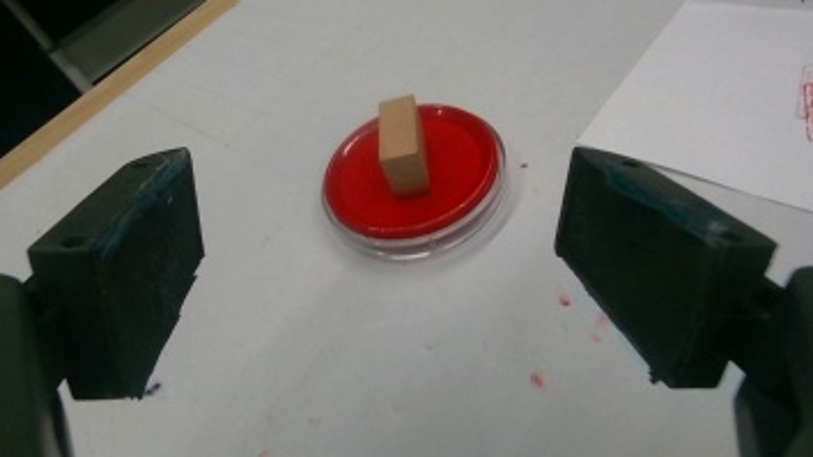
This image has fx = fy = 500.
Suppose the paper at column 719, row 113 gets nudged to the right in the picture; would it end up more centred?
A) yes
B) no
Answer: B
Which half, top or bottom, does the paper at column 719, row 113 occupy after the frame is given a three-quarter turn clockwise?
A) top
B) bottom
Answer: A
